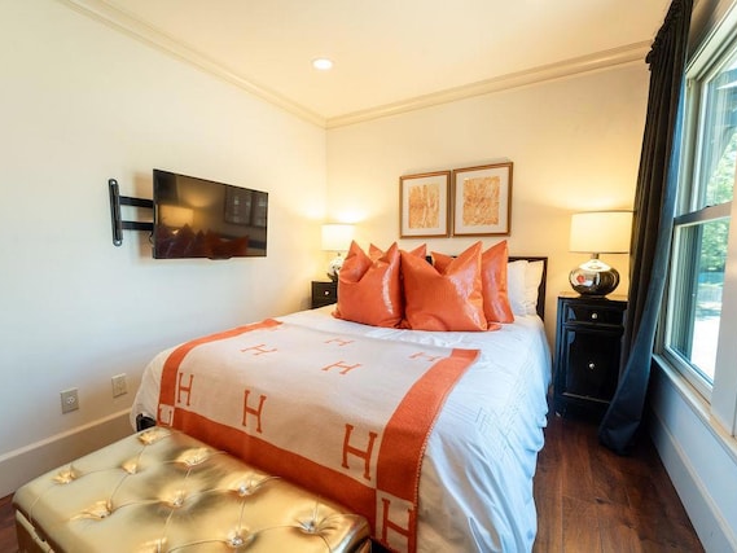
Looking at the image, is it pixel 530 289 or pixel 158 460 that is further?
pixel 530 289

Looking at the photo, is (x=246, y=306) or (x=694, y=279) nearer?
(x=694, y=279)

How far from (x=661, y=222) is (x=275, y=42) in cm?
252

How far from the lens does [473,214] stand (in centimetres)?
304

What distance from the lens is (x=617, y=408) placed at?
2.02m

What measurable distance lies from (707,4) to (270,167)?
2.89m

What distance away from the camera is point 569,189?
2.70 metres

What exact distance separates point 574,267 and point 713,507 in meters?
1.68

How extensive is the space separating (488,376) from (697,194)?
5.76ft

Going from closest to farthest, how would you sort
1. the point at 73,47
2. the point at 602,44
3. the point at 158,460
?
the point at 158,460 < the point at 73,47 < the point at 602,44

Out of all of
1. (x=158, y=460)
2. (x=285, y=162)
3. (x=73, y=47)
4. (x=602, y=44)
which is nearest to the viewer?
(x=158, y=460)

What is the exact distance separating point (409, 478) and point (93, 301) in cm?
203

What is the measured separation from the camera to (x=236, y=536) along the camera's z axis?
894 millimetres

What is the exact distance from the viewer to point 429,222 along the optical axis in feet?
10.6

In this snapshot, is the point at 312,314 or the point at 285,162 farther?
the point at 285,162

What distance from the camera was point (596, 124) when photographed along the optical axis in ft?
8.49

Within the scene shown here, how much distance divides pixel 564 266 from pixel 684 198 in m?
0.84

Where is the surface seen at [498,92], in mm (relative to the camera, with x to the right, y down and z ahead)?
(1060, -1511, 2888)

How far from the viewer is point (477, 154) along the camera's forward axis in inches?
118

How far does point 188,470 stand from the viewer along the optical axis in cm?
114

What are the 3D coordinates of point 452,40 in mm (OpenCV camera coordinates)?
(547, -1541, 2290)

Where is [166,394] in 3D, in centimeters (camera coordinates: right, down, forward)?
(-91, 53, 154)

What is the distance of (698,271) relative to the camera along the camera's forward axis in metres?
1.93
